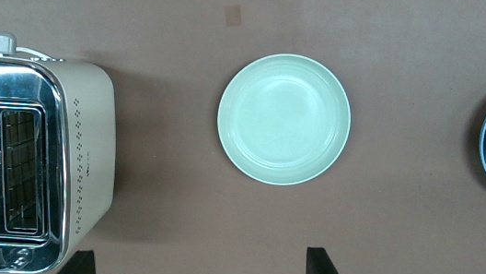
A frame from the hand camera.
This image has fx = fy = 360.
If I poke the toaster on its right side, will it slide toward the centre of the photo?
No.

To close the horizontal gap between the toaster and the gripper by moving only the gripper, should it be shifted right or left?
Left.

